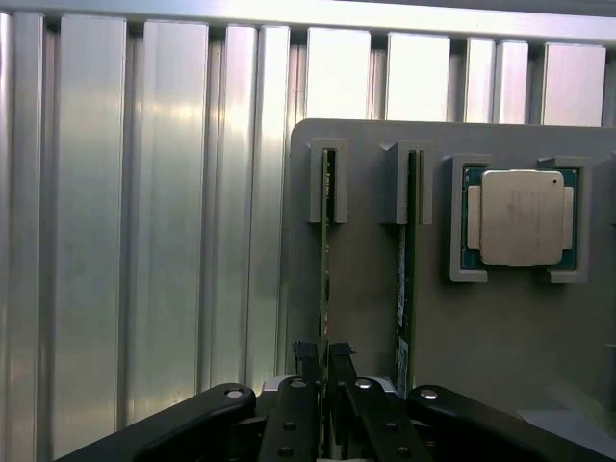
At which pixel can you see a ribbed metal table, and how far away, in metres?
(116,251), 0.186 metres

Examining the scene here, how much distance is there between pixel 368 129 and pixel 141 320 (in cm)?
14.6

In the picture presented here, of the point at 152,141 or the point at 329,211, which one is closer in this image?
the point at 329,211

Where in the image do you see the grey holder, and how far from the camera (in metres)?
(367, 308), 0.182 metres

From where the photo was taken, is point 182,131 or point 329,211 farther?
point 182,131

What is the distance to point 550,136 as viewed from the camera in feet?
0.603

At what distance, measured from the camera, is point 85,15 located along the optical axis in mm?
182

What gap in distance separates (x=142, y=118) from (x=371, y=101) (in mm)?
113

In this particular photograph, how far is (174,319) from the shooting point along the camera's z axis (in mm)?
188

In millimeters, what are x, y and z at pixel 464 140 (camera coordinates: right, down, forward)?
(76, -46, 182)

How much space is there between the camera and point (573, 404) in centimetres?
18.8

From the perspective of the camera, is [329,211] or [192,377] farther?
[192,377]

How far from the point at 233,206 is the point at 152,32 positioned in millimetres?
94

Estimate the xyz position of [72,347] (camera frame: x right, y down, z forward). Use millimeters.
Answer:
(-117, 56, 187)

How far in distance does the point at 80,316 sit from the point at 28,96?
0.361 feet

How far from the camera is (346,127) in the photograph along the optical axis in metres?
0.182

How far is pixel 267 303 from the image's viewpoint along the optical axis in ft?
0.621

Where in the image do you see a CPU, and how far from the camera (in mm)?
(519,217), 169 mm

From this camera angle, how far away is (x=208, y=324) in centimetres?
18.9

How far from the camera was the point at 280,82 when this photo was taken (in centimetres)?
18.6

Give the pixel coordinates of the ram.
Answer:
[326,279]
